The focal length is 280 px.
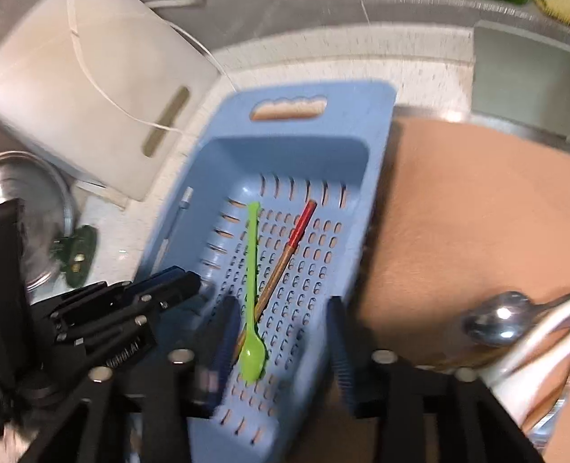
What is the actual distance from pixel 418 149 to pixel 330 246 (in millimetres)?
117

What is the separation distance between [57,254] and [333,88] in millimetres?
600

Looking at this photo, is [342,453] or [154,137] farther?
[154,137]

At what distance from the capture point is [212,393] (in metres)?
0.069

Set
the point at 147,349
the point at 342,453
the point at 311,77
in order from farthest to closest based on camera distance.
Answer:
the point at 311,77
the point at 342,453
the point at 147,349

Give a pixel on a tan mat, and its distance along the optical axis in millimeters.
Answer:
[483,213], 169 millimeters

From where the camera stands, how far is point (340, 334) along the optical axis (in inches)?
3.68

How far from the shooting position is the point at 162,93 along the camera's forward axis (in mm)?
376

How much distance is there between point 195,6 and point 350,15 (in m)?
0.239

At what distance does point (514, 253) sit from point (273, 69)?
40.6 cm

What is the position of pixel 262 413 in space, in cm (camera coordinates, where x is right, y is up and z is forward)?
(-1.9, -15.8, 20.2)

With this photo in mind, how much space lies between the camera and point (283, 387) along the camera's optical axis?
0.205 meters

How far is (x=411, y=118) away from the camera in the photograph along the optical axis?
0.234 metres

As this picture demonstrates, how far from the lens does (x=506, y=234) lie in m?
0.154

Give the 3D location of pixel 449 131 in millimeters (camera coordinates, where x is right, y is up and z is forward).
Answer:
(148, 90, 207)

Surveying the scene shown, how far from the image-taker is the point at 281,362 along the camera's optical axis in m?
0.215

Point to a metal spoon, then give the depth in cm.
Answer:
(501,321), 12.7 cm

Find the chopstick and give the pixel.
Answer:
[286, 258]

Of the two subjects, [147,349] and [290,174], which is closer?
[147,349]

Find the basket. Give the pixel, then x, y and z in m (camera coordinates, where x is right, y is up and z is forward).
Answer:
[371,101], at (0.065, 0.098, 0.185)

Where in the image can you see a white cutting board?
(70, 69)

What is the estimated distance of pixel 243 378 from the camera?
0.220 meters
